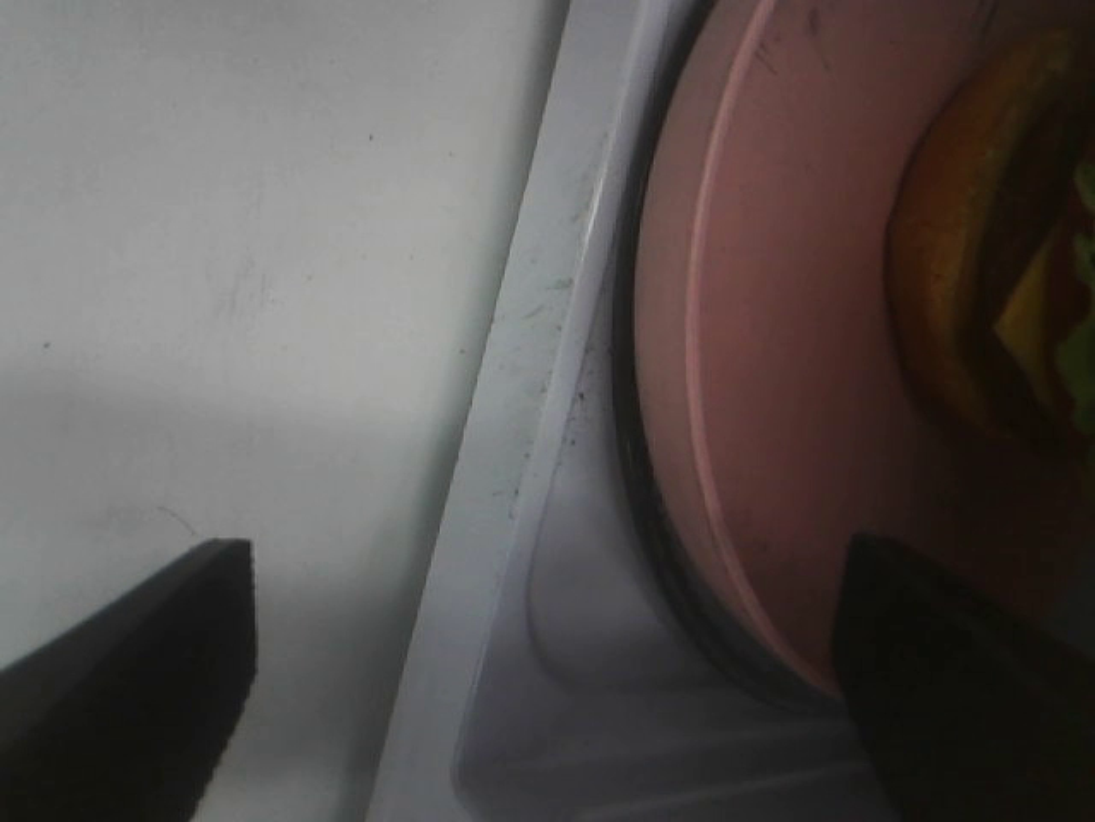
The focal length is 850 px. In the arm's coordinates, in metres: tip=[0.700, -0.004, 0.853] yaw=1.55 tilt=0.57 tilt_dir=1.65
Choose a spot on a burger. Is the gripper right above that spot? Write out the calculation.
Burger: pixel (989, 256)
Where the gripper would land: (301, 396)
Error right in the image ~ 0.135 m
Error up in the image ~ 0.035 m
Image right, in the arm's axes = (cos(yaw), sin(yaw)) = (cos(1.55), sin(1.55)) = (0.021, 1.000)
Image up, in the arm's axes = (-sin(yaw), cos(yaw)) = (-1.000, 0.021)
Move = error right * image right + error up * image up = 0.135 * (0.021, 1.000) + 0.035 * (-1.000, 0.021) = (-0.032, 0.136) m
Target = tip + move = (0.700, -0.004) + (-0.032, 0.136) = (0.668, 0.132) m
Distance to move = sqrt((-0.032)**2 + 0.136**2) = 0.140 m
Lined up (within 0.02 m)? 0.140 >= 0.02, so no
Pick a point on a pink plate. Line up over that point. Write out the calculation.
Pink plate: pixel (789, 437)
Where the gripper would land: (301, 396)
Error right in the image ~ 0.103 m
Error up in the image ~ -0.012 m
Image right, in the arm's axes = (cos(yaw), sin(yaw)) = (cos(1.55), sin(1.55)) = (0.021, 1.000)
Image up, in the arm's axes = (-sin(yaw), cos(yaw)) = (-1.000, 0.021)
Move = error right * image right + error up * image up = 0.103 * (0.021, 1.000) + (-0.012) * (-1.000, 0.021) = (0.014, 0.103) m
Target = tip + move = (0.700, -0.004) + (0.014, 0.103) = (0.714, 0.099) m
Distance to move = sqrt(0.014**2 + 0.103**2) = 0.104 m
Already lined up (within 0.02 m)? 0.104 >= 0.02, so no
